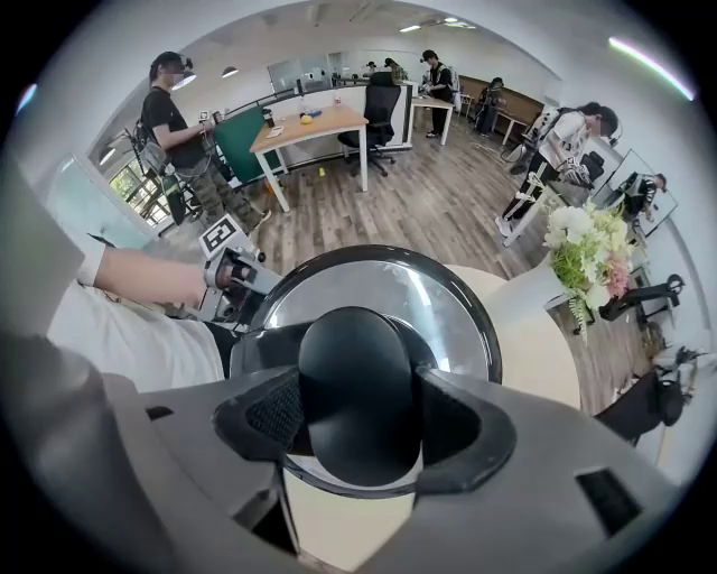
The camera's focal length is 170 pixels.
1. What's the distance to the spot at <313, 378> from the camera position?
About 9.4 cm
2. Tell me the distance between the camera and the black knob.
About 9.1 cm
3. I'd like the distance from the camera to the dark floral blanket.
No dark floral blanket in this image
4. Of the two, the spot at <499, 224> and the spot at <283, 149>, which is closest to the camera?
The spot at <499, 224>
